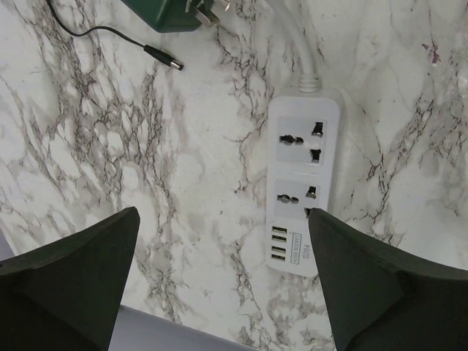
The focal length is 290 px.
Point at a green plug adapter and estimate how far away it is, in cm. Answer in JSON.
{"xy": [172, 13], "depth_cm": 17.7}
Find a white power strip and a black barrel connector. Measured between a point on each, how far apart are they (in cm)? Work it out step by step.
White power strip: pixel (301, 183), depth ≈ 21.7 cm
Black barrel connector: pixel (164, 58), depth ≈ 24.1 cm
Difference in the image plane ≈ 15.1 cm
Depth difference = 24.1 - 21.7 = 2.4 cm
Total distance = √(difference in the image plane² + depth difference²) = √(15.1² + 2.4²) = 15.3 cm
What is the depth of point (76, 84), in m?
0.298
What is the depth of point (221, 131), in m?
0.258
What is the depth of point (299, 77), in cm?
21.3
